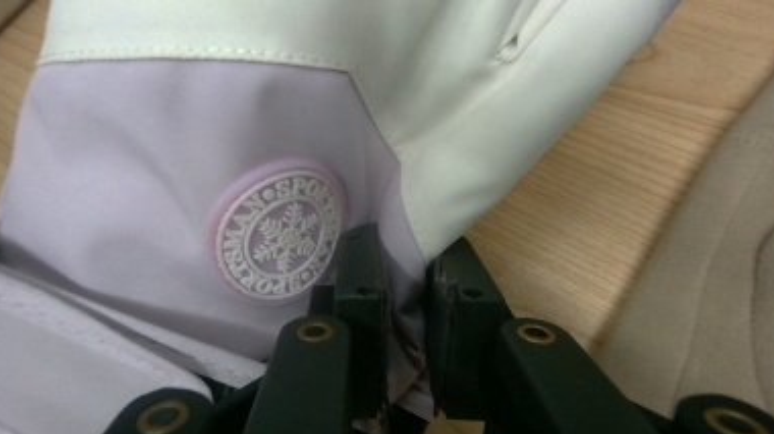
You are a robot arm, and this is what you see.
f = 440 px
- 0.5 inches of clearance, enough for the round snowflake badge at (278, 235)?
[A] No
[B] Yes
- A
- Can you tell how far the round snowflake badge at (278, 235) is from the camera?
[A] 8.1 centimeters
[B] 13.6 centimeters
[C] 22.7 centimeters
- A
